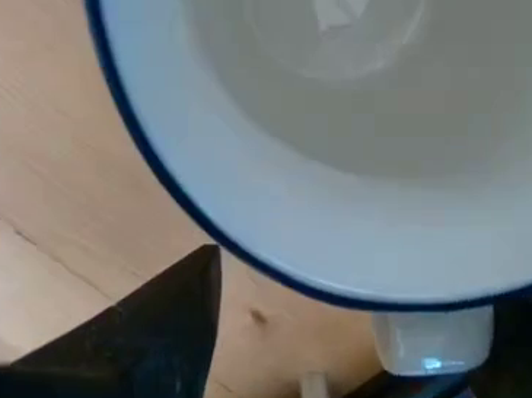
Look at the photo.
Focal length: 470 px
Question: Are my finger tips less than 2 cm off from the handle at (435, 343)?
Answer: no

